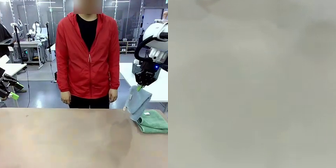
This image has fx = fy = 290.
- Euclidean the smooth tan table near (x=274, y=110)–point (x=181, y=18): 312 mm
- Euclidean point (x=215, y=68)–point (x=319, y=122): 218 mm
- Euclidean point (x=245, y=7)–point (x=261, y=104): 264 mm
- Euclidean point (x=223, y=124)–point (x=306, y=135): 140 mm
